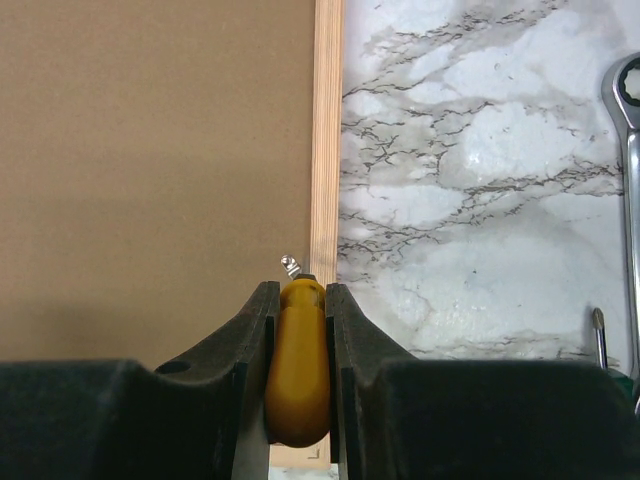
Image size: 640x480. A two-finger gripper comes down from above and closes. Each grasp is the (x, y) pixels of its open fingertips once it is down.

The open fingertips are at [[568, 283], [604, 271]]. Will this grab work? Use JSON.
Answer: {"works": false, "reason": "misses"}

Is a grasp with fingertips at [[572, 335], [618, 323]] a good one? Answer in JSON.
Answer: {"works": true}

